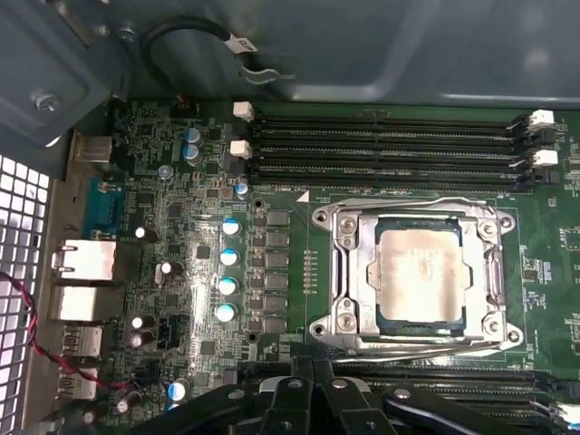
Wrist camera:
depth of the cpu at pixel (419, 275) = 0.173m
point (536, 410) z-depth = 0.165m
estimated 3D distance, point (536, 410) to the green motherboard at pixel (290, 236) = 0.141m
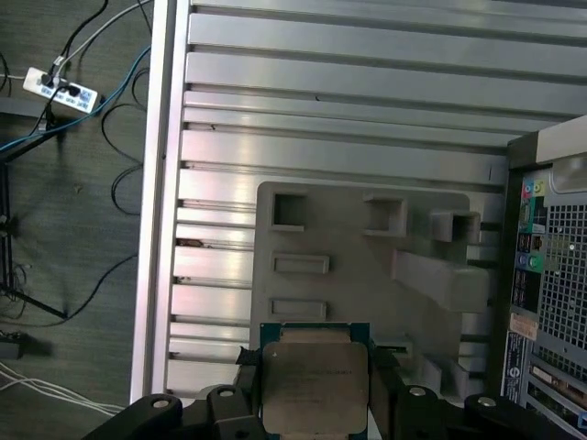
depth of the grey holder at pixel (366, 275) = 0.368m
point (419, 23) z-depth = 0.368m
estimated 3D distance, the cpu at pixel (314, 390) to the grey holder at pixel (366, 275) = 0.233m
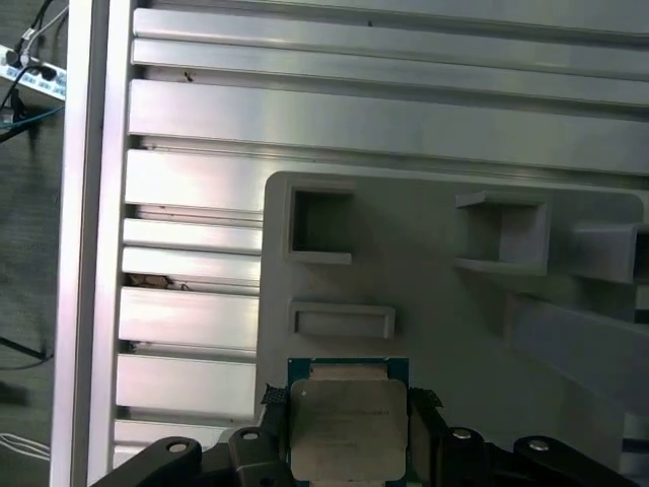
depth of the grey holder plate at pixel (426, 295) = 0.227m
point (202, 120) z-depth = 0.228m
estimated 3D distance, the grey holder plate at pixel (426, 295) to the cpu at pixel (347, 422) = 0.102m
